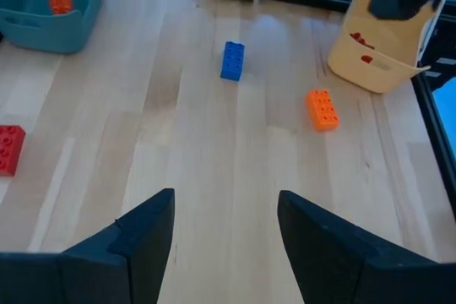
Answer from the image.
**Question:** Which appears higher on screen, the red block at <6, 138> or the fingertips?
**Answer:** The red block at <6, 138>

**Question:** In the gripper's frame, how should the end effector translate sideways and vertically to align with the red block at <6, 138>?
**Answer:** Left 25.8 cm; down 4.2 cm

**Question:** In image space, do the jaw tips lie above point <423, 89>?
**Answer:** No

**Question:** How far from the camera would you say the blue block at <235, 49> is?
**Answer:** 46.0 cm

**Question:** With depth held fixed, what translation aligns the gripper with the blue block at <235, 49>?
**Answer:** Right 4.3 cm; up 6.6 cm

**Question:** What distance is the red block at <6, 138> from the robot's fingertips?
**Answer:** 34.9 cm

